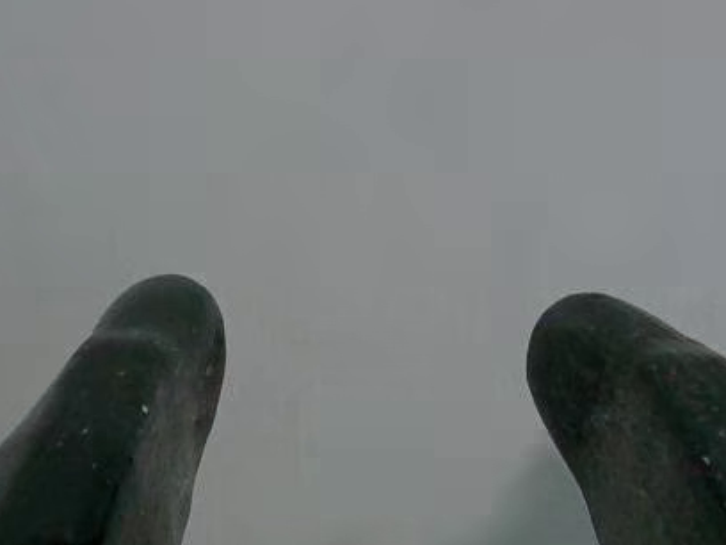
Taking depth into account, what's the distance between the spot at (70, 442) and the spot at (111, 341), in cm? 1.6 cm
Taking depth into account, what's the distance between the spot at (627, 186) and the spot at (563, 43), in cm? 5.1 cm
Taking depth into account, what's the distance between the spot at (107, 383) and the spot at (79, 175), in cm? 21.0 cm
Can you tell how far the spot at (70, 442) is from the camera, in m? 0.062 m
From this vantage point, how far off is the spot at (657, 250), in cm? 23.8 cm
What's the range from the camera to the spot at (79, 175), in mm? 258 mm
